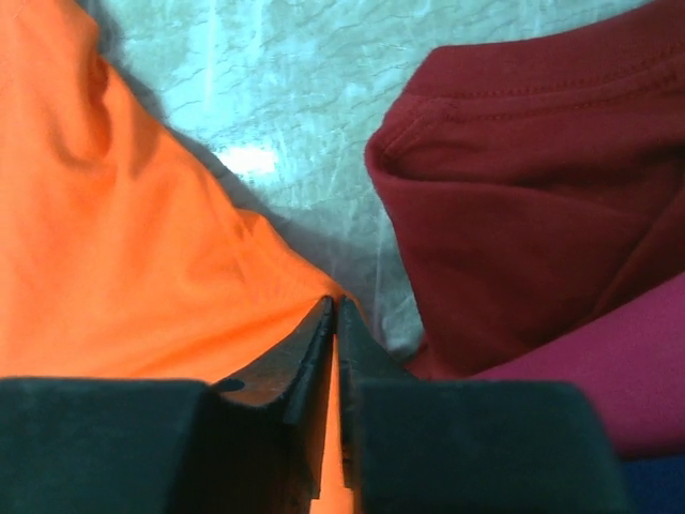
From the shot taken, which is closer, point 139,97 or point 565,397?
point 565,397

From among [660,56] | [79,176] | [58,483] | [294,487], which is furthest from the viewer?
[79,176]

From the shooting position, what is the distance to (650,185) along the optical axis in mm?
126

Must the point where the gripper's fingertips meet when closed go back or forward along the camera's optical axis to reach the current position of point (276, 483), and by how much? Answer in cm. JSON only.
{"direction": "back", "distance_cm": 8.2}

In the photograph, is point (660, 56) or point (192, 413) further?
point (660, 56)

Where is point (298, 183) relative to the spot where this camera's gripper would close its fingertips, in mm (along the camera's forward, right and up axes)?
(12, -15, 46)

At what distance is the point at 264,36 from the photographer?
5.76 inches

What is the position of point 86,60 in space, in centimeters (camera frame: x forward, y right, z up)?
(14.1, -8.9, 6.6)

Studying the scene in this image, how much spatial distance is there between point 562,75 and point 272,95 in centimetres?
9.8

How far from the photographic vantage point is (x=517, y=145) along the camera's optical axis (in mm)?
134

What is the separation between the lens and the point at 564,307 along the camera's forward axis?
0.442ft

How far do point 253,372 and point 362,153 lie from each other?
98 mm

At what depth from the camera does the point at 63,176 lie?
0.150 metres

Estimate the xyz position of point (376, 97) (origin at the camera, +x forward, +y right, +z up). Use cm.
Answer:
(15.0, 0.9, 5.6)

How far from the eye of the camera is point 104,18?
0.148 metres

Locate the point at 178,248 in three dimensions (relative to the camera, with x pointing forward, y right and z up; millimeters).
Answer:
(155, -64, 2)

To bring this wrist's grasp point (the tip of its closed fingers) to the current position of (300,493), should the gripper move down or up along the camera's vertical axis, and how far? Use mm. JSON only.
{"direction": "down", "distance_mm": 33}

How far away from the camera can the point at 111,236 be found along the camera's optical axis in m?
0.156

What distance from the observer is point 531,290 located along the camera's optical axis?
13.6 cm

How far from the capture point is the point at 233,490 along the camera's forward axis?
0.175ft

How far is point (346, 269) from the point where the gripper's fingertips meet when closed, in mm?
25

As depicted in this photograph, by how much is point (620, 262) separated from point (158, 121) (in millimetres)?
166

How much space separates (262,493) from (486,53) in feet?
0.460

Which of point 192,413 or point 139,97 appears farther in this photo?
point 139,97

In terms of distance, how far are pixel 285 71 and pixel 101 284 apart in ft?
0.358

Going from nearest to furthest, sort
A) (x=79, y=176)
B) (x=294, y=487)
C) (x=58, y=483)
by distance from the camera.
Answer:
(x=58, y=483) → (x=294, y=487) → (x=79, y=176)
